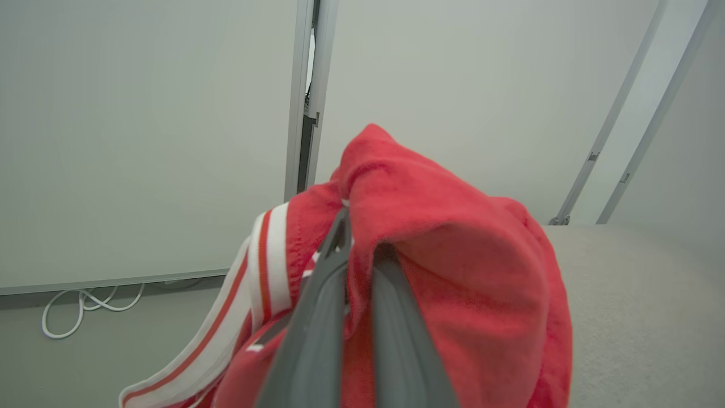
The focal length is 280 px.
the spot at x=73, y=171 depth:
20.2 inches
the spot at x=640, y=26 depth (from camera):
35.5 inches
Euclidean the spot at x=229, y=218–the spot at x=621, y=148:
57.0 inches
